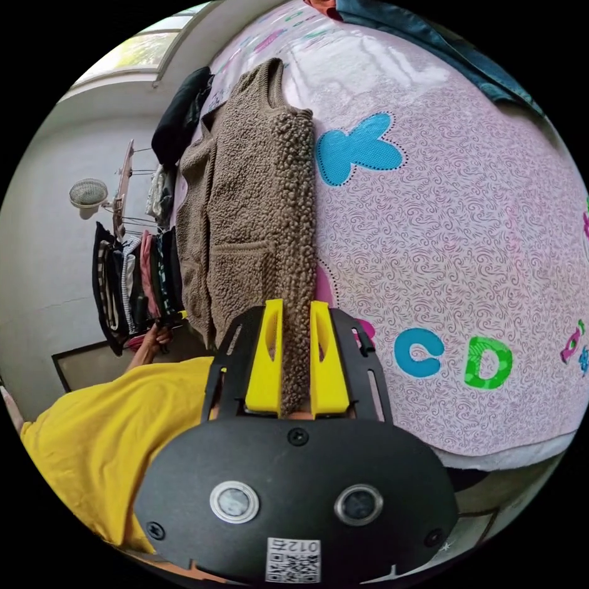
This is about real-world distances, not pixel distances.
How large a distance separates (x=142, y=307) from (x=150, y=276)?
11.9 cm

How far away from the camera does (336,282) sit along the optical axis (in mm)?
158

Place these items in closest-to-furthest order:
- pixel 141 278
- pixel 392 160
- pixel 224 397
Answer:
pixel 224 397 < pixel 392 160 < pixel 141 278

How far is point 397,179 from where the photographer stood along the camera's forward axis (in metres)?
0.105

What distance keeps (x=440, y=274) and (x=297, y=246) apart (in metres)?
0.119

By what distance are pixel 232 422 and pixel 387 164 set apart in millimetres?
184

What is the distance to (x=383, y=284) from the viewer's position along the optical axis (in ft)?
0.423

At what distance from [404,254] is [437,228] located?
3.2 centimetres

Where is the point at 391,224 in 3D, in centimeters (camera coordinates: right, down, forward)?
(7.4, -5.4, 11.7)

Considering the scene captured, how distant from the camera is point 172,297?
59.6 centimetres

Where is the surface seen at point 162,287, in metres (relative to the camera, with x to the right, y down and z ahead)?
(-0.509, -0.029, 0.568)

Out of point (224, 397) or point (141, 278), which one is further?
point (141, 278)

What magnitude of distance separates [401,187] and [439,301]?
8.9 centimetres

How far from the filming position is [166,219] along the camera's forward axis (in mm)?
793

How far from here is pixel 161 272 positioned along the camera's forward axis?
1.852 feet

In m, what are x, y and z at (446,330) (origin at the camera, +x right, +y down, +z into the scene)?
(0.111, 0.025, 0.097)

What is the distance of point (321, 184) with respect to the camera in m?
0.149

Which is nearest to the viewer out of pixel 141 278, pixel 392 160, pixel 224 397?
pixel 224 397

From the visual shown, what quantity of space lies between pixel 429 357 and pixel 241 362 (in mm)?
135

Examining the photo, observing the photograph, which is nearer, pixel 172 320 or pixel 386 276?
pixel 386 276

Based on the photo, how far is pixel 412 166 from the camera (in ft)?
0.311

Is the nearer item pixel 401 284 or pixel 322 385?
pixel 322 385

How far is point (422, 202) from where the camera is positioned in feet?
0.319
